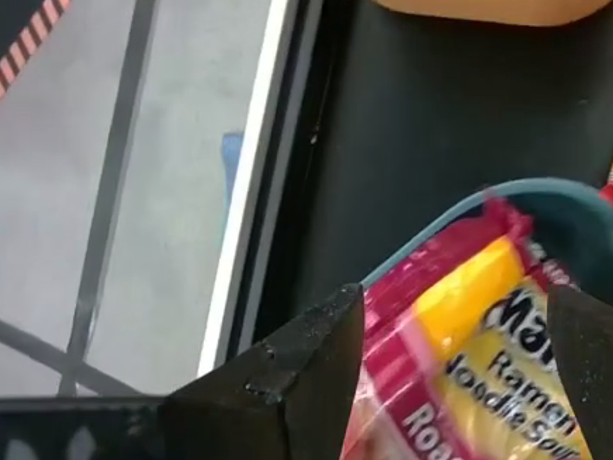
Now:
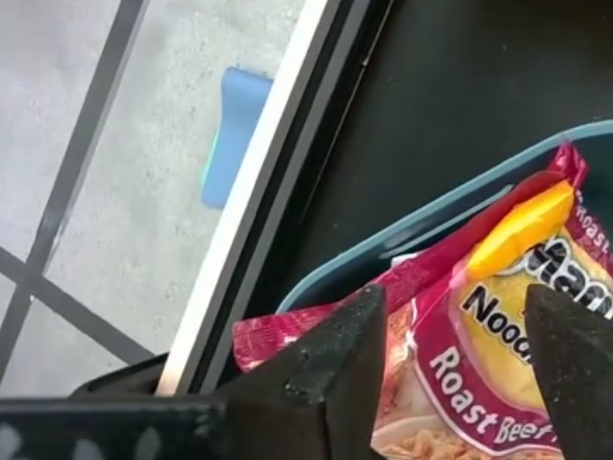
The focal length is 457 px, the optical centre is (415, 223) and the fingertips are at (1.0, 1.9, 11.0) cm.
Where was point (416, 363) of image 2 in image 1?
[392, 421]
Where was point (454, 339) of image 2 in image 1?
[428, 396]
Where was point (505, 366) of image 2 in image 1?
[478, 420]
